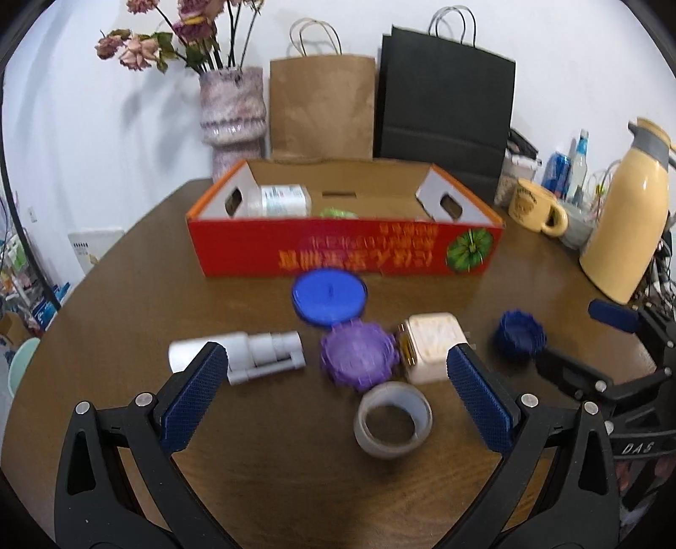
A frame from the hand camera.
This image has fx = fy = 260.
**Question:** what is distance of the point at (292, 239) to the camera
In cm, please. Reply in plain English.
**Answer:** The range from the camera to the point at (292, 239) is 23.0 cm.

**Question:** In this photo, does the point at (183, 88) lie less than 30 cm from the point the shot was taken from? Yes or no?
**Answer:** No.

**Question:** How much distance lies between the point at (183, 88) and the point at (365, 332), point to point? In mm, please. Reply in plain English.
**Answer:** Taking depth into account, the point at (183, 88) and the point at (365, 332) are 633 mm apart.

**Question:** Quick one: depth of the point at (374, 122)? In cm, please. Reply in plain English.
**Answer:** Along the camera's viewing axis, the point at (374, 122) is 43.1 cm out.

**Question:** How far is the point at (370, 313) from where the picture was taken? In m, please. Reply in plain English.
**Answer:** In camera coordinates, the point at (370, 313) has a depth of 0.227 m.

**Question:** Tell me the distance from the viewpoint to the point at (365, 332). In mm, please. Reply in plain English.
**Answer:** The camera is separated from the point at (365, 332) by 188 mm.

